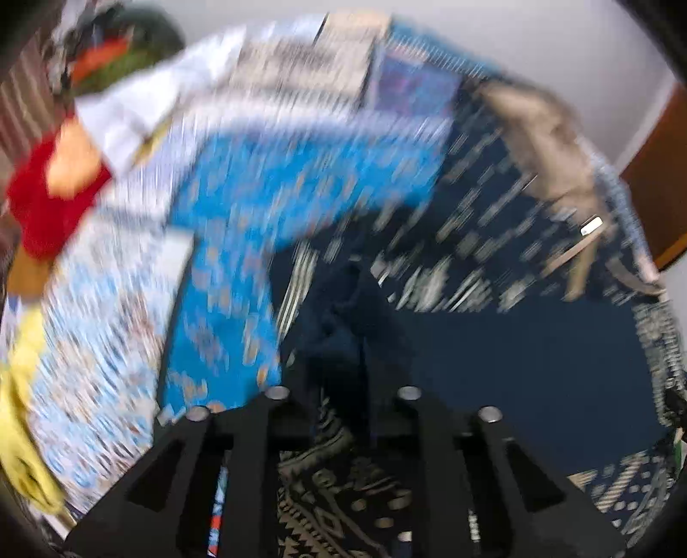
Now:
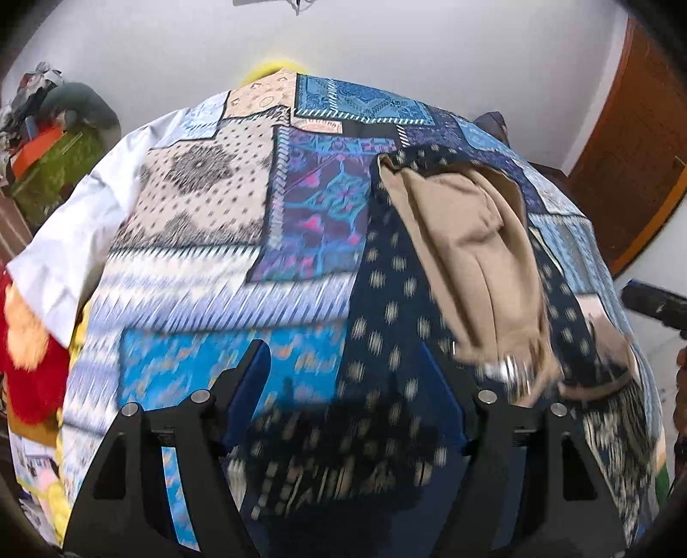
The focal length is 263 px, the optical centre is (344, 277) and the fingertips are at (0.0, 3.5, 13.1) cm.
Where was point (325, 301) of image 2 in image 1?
[424, 134]
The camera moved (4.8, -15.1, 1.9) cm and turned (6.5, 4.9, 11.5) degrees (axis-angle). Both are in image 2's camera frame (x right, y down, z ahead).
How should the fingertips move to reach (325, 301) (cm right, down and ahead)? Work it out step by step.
In image 1: (424, 134)
Lens distortion: too large to triangulate
Depth ≈ 22.5 cm
Right of the camera = (x - centre x) × depth / focal length = (325 - 344) × 22.5 / 263 = -1.6 cm
Down from the camera = (y - centre y) × depth / focal length = (301 - 277) × 22.5 / 263 = 2.1 cm
Offset = (right, down, depth) - fingertips = (-1.6, 2.1, 22.5) - (0.0, 3.5, 13.1) = (-1.6, -1.4, 9.4) cm
Would the fingertips close on that exact spot? no
